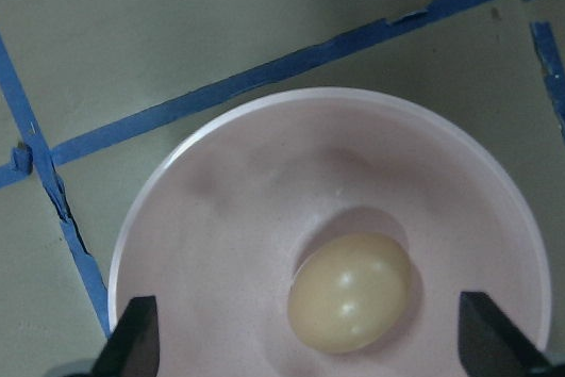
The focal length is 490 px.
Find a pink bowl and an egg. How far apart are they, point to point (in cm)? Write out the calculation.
Pink bowl: at (299, 168), depth ≈ 21.6 cm
Egg: at (349, 293), depth ≈ 19.6 cm
Gap across the image ≈ 5.1 cm
Depth gap = 21.6 - 19.6 = 2.0 cm
Total distance = √(gap across the image² + depth gap²) = √(5.1² + 2.0²) = 5.5 cm
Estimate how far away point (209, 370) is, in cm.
20.0
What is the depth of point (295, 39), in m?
0.226
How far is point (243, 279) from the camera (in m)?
0.225
